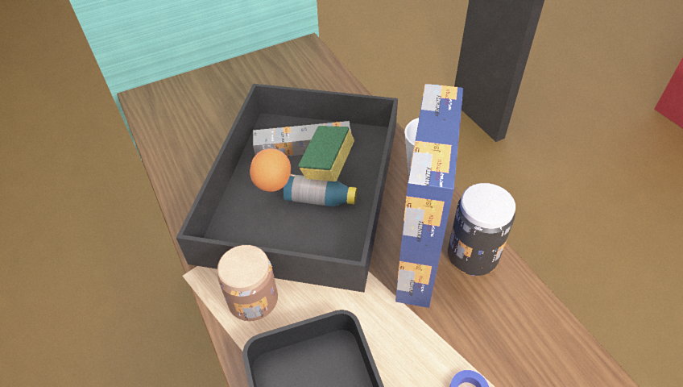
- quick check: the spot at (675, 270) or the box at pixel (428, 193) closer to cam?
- the box at pixel (428, 193)
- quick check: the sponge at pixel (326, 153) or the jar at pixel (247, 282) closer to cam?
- the jar
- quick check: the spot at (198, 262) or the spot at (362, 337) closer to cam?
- the spot at (362, 337)
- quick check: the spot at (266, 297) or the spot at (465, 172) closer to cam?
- the spot at (266, 297)
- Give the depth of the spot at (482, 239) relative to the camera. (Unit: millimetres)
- 757 mm
